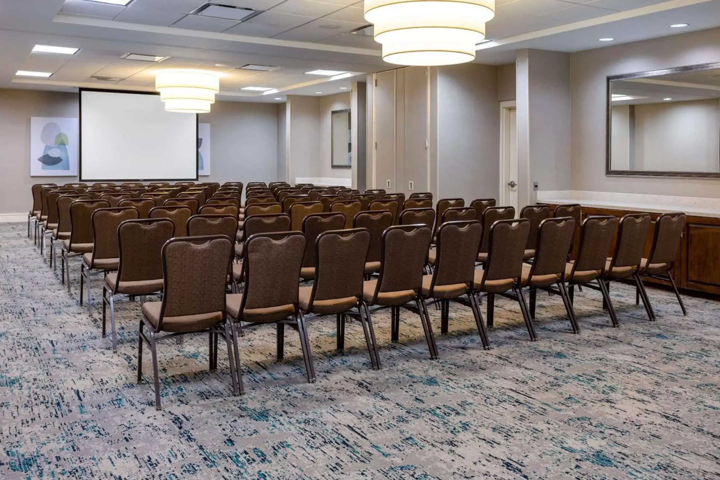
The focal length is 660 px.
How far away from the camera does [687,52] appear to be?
793cm

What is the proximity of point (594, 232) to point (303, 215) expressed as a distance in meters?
2.83

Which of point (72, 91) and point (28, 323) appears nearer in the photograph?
point (28, 323)

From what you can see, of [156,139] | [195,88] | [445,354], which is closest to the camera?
[445,354]

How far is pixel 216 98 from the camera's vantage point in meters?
17.5

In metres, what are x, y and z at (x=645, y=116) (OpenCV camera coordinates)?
(3.66, -1.59, 8.50)

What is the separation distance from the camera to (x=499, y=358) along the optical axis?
15.0ft

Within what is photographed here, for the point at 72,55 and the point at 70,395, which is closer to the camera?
the point at 70,395

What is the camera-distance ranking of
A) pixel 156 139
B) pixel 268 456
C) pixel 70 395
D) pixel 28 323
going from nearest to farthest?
pixel 268 456 < pixel 70 395 < pixel 28 323 < pixel 156 139

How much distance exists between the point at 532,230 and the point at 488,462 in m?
3.95

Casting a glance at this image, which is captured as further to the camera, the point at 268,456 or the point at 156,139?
the point at 156,139

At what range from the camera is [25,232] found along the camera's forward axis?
1269cm

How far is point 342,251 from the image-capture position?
13.3 ft

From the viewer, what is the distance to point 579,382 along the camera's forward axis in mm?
4068

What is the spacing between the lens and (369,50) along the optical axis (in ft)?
33.2

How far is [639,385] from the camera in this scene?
13.2ft

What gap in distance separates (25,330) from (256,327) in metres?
1.87

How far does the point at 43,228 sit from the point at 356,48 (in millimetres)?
5286

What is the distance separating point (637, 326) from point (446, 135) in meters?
5.74

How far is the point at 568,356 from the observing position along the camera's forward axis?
4640 millimetres

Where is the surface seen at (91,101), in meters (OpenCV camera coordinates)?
(-5.91, -3.05, 14.31)

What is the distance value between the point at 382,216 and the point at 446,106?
5.46 meters

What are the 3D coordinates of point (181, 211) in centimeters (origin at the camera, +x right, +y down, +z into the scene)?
(-176, -28, 646)
